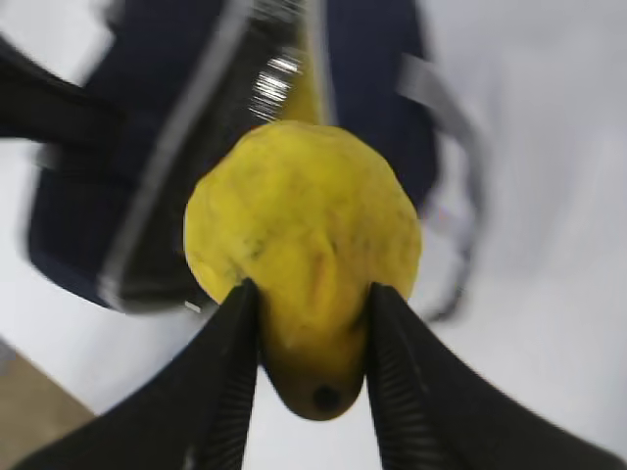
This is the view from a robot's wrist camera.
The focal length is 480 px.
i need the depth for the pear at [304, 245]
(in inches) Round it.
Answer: Around 4 in.
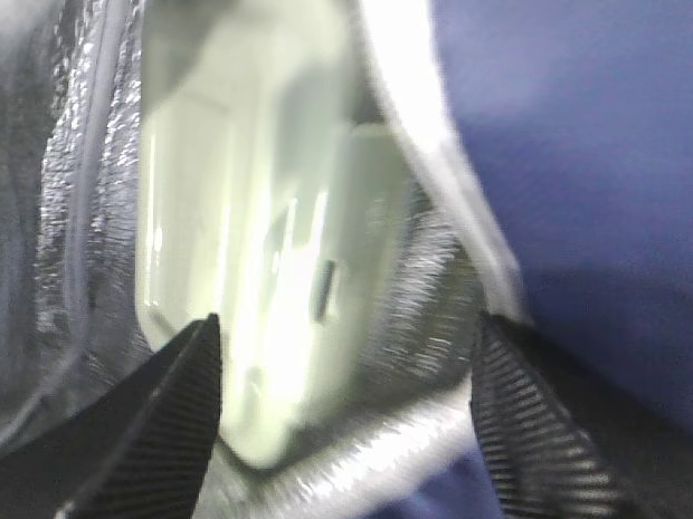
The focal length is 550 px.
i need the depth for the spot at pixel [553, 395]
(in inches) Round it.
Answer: Around 3 in.
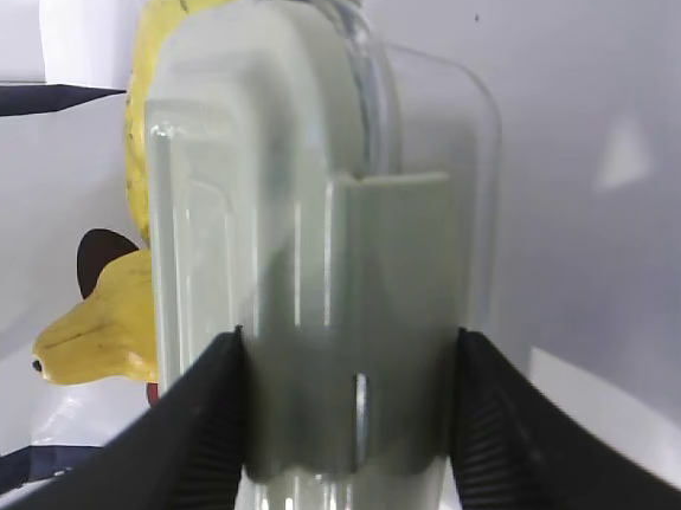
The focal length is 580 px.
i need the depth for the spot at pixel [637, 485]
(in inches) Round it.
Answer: Around 3 in.
